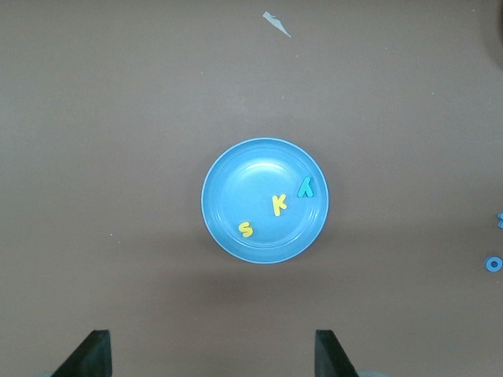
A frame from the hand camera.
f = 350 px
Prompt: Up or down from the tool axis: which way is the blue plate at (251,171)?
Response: up

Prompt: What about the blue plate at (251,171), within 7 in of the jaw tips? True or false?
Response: false

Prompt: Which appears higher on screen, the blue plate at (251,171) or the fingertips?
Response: the blue plate at (251,171)

